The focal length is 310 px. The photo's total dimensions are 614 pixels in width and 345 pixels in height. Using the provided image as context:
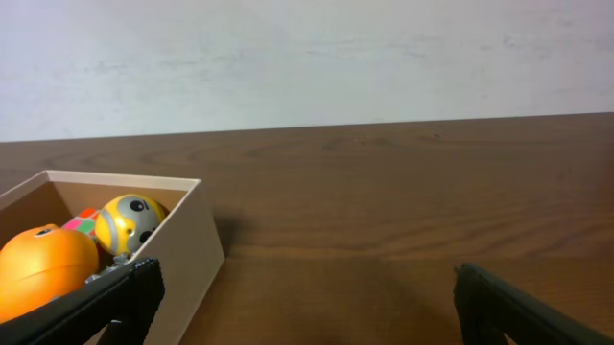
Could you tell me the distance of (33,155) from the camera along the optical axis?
607mm

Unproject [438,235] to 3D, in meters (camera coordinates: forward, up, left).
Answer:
(0.341, -0.071, -0.148)

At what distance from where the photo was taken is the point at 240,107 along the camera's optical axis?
0.607 metres

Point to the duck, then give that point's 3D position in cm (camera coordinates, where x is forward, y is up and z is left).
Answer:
(43, 268), at (22.5, -7.1, 19.0)

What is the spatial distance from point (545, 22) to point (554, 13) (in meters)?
0.016

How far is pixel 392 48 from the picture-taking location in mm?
532

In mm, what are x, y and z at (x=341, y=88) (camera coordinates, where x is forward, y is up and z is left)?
(574, 152, -68)

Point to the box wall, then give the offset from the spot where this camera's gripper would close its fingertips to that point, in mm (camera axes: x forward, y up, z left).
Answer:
(183, 250), offset (167, -32, 102)

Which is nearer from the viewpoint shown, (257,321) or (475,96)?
(257,321)

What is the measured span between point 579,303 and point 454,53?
1.359 ft

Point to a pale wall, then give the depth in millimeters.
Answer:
[307,57], 549 millimeters

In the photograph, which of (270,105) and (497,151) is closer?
(497,151)

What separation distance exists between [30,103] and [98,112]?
0.462 ft

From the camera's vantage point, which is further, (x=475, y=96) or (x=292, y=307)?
(x=475, y=96)

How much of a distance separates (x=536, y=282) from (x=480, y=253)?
0.050 meters

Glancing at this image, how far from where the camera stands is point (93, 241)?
27.3 cm

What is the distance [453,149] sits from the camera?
0.499 meters

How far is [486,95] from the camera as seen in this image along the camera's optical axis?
56.4cm

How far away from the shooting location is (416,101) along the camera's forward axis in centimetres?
57.8

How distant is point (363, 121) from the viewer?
1.991 feet
